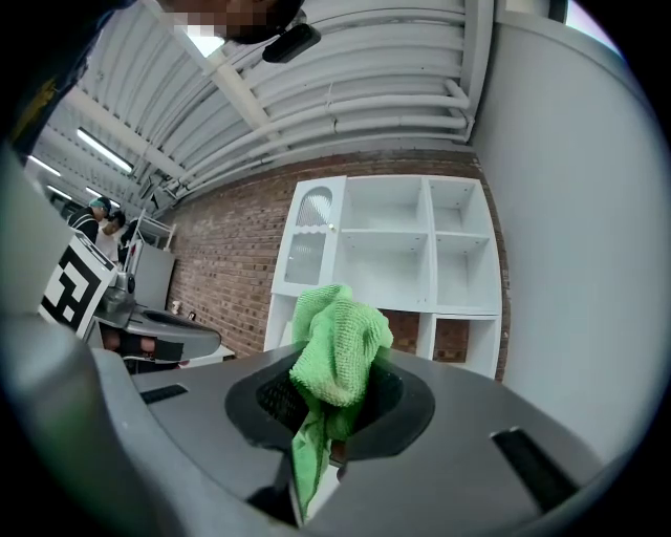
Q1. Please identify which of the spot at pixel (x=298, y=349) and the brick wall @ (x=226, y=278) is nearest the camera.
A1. spot at pixel (x=298, y=349)

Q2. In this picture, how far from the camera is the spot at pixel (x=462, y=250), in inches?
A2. 26.7

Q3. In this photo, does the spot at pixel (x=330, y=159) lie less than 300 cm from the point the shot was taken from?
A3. Yes.

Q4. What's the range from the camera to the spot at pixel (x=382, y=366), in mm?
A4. 74

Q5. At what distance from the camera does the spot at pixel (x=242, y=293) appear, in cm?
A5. 116.2

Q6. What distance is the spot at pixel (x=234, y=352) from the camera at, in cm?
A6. 104.1

